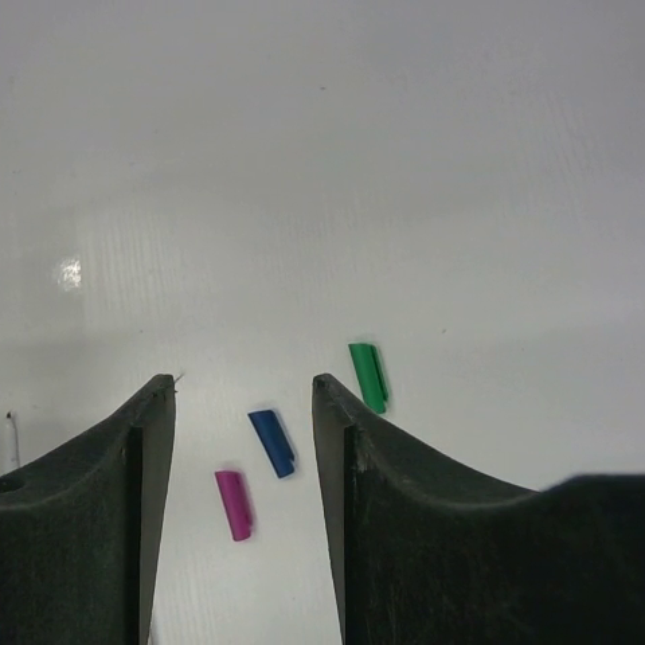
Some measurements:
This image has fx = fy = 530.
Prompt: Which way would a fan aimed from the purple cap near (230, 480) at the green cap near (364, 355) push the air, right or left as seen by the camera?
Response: right

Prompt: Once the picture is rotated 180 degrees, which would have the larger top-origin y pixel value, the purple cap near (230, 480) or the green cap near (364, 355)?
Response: the green cap

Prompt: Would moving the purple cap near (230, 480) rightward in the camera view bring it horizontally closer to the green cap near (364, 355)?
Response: yes

